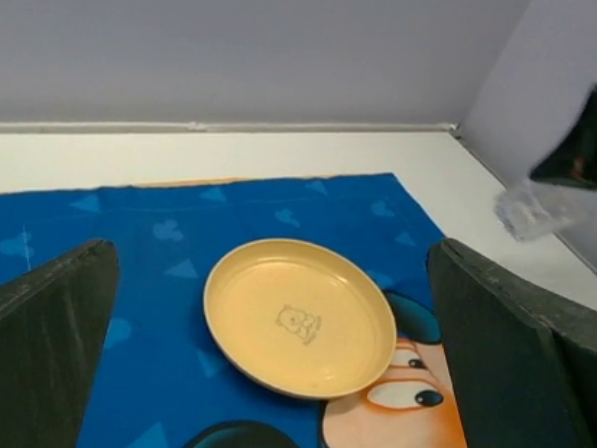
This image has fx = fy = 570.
Determine the physical width of the plate seen at <298, 317>. [inches] Number only.
8
What's the distance to the placemat seen at <182, 442> from the camera position in inches? Number only.
18
Work out how far the plate seen at <298, 317> is from the camera's viewpoint. [inches] Number only.
23
